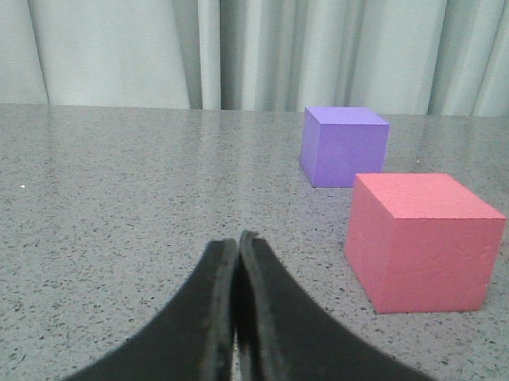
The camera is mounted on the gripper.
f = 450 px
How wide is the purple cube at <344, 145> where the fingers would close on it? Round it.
8 cm

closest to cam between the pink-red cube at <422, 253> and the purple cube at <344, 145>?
the pink-red cube

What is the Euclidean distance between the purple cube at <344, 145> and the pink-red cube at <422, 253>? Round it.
17 cm

